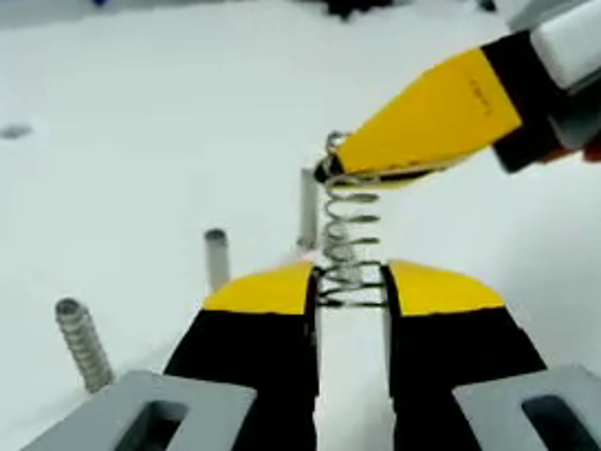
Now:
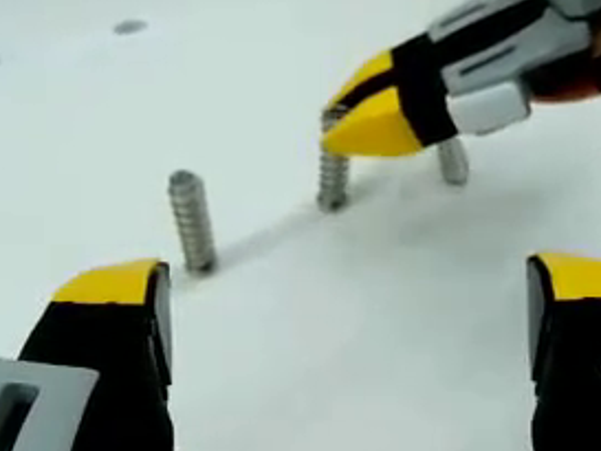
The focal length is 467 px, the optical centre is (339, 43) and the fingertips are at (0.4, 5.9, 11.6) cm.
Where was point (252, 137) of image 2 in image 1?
[137, 255]
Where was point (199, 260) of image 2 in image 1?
[97, 381]
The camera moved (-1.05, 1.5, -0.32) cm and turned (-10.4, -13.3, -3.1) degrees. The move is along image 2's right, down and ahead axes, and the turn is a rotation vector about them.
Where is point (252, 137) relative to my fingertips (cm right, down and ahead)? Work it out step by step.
In image 1: (137, 255)
Lens distortion: too large to triangulate
Estimated depth ≈ 30.8 cm
Right of the camera ≈ -5.9 cm
Down from the camera ≈ 6.4 cm
Offset = (right, down, depth) - fingertips = (-5.9, 6.4, 30.8) - (0.4, 5.9, 11.6) = (-6.3, 0.5, 19.2) cm
Between the fingers? no
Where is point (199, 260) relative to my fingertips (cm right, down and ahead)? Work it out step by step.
In image 1: (97, 381)
Lens distortion: too large to triangulate
Estimated depth ≈ 19.5 cm
Right of the camera ≈ -6.6 cm
Down from the camera ≈ 10.2 cm
Offset = (right, down, depth) - fingertips = (-6.6, 10.2, 19.5) - (0.4, 5.9, 11.6) = (-7.0, 4.3, 7.9) cm
Between the fingers? no
